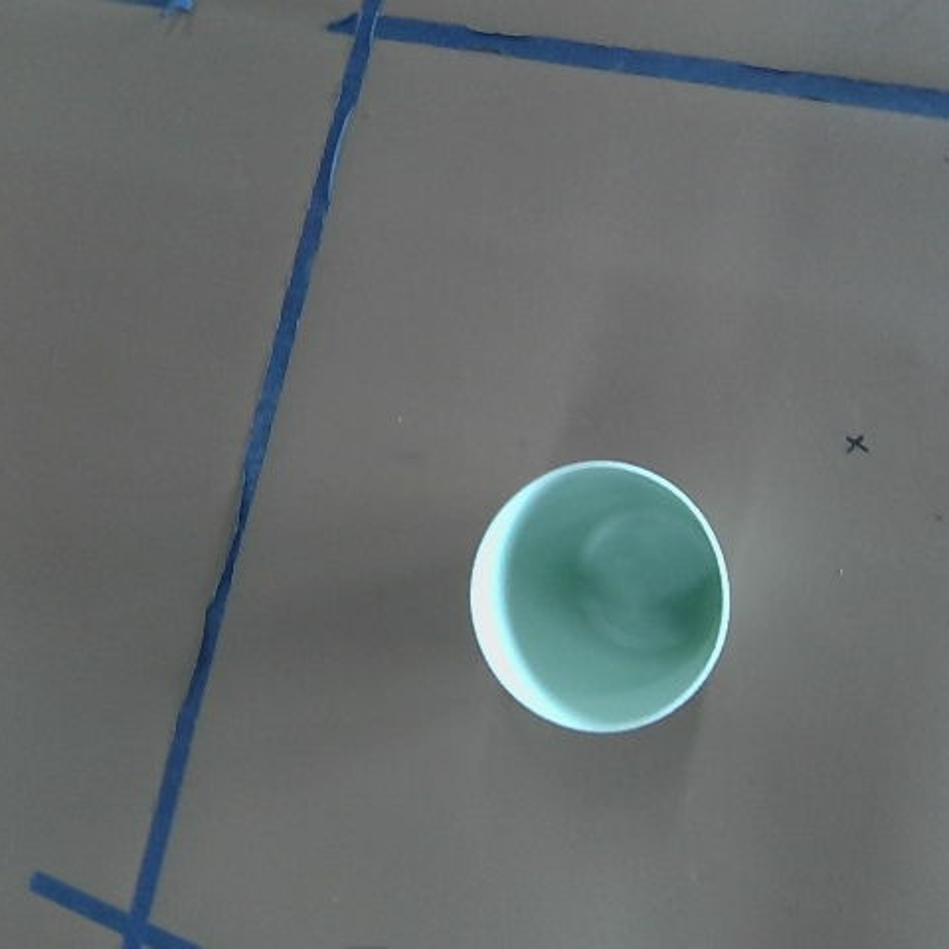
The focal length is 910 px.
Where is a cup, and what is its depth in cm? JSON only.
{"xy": [602, 592], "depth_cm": 34.1}
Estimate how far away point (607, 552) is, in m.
0.34
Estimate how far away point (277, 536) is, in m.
0.38
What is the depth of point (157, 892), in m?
0.39
